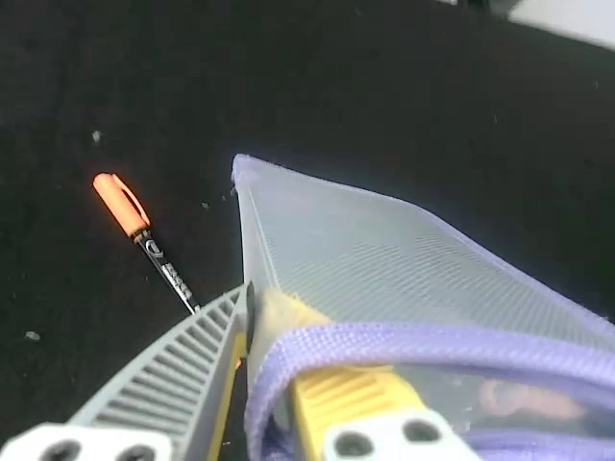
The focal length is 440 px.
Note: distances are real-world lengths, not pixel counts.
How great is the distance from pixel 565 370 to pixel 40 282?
0.257 metres

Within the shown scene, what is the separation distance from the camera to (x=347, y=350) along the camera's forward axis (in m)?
0.092

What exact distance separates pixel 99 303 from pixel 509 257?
280 mm

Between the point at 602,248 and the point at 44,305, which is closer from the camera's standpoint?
the point at 44,305

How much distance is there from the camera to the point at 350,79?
0.336 meters

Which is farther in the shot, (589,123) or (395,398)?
(589,123)

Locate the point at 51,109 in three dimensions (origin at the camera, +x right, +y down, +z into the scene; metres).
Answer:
(-0.157, -0.073, 0.281)

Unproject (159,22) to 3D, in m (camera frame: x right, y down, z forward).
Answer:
(-0.099, -0.145, 0.315)

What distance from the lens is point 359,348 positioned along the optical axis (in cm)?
9.2

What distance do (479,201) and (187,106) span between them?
224 millimetres

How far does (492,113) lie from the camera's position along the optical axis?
0.356m

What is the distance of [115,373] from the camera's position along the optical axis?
0.808 ft

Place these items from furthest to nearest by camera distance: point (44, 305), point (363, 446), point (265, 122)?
point (265, 122), point (44, 305), point (363, 446)

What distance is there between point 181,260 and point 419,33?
26.6 cm

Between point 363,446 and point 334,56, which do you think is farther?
point 334,56

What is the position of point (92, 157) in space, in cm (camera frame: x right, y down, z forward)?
(-12.9, -4.3, 27.8)

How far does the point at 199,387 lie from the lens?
0.297ft

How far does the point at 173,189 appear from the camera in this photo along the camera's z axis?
0.928ft

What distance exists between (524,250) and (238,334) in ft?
0.917

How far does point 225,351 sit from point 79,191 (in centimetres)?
20.9

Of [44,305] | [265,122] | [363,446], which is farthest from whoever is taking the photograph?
[265,122]

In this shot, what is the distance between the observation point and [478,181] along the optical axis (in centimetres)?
33.5

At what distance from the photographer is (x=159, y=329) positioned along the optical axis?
0.258 metres
